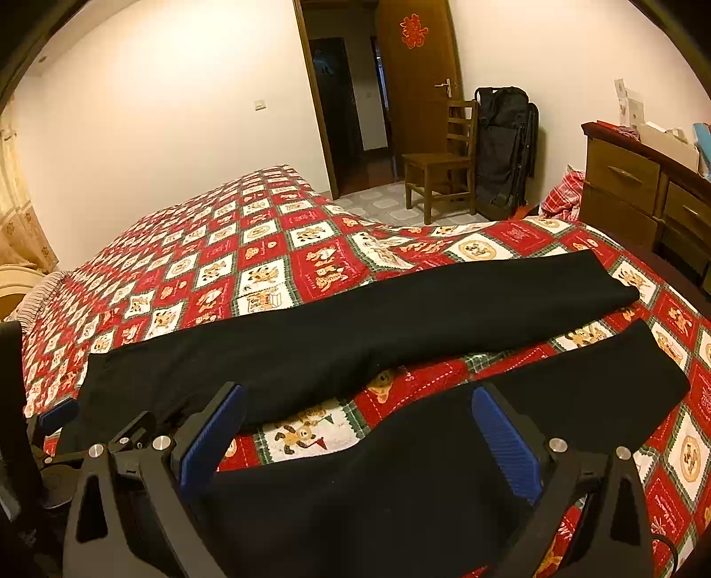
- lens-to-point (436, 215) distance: 1.79 m
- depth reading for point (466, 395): 0.18 m
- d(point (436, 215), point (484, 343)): 1.77 m
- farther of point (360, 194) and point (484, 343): point (360, 194)
